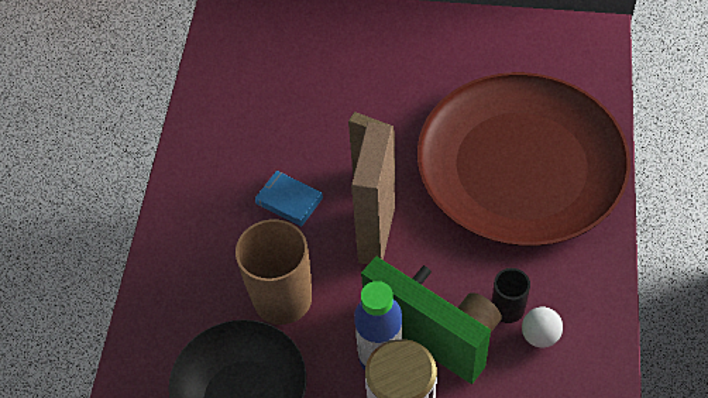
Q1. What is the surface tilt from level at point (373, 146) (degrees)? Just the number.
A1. 0

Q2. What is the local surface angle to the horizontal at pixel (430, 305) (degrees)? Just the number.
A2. 0

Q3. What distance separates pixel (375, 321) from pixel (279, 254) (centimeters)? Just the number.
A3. 17.4

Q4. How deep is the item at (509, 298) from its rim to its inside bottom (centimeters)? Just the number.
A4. 5.0

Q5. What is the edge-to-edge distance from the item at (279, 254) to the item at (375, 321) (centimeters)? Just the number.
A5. 6.9

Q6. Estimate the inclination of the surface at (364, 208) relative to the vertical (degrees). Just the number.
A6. 0

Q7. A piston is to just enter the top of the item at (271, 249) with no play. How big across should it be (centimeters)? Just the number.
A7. 6.7

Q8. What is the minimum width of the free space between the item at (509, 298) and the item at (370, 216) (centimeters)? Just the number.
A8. 12.8

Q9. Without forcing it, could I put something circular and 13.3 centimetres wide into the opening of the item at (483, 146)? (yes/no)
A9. Yes

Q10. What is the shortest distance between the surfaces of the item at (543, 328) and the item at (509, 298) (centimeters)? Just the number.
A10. 0.7

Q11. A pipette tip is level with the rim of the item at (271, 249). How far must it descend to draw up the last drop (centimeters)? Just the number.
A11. 9.8

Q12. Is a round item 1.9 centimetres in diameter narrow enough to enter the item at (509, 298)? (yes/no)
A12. Yes

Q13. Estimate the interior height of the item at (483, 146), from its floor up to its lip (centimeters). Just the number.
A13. 2.0

